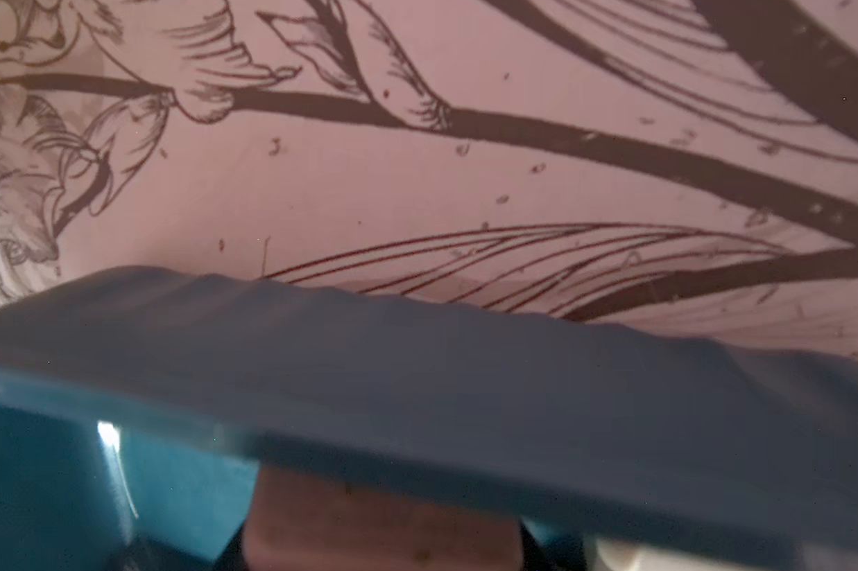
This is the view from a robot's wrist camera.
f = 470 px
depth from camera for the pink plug 6.5 cm.
